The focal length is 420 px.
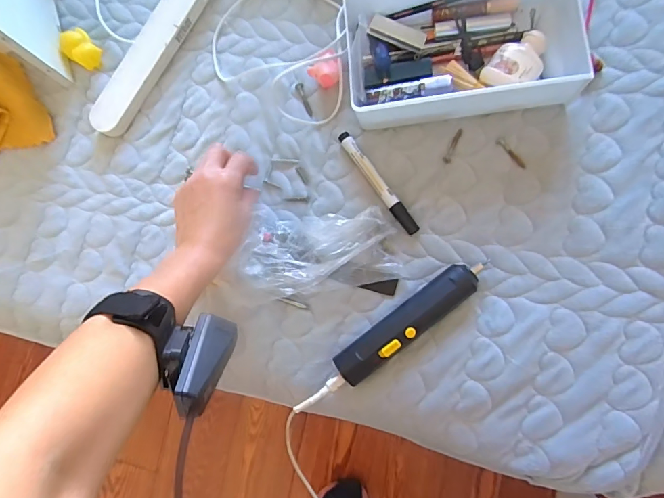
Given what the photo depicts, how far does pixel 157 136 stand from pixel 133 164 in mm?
45

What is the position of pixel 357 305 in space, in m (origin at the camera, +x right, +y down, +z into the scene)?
(0.027, 0.061, 0.454)

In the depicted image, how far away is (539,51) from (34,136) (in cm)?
60.5

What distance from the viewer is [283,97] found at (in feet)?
1.642

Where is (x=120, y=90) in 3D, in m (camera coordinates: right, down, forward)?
(-0.253, -0.190, 0.500)

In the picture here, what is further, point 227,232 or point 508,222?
point 508,222

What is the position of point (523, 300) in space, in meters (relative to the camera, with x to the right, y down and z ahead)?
(0.192, 0.051, 0.428)

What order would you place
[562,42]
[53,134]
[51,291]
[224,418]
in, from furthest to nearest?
[224,418] → [53,134] → [51,291] → [562,42]

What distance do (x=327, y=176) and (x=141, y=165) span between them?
0.231 m

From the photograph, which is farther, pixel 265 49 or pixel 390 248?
pixel 265 49

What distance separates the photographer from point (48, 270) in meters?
0.496

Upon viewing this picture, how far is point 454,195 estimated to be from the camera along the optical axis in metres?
0.456

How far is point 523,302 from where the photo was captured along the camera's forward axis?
427 millimetres

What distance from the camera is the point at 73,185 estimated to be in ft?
1.710

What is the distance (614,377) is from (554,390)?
55 millimetres

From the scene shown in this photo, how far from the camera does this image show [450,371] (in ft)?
1.390

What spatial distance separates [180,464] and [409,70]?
429 millimetres

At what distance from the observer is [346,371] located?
1.369 ft

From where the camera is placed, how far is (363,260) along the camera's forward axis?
449 mm

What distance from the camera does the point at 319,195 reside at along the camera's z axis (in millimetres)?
479

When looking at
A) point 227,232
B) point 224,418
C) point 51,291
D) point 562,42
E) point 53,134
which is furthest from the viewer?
point 224,418

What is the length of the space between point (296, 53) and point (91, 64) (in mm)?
269
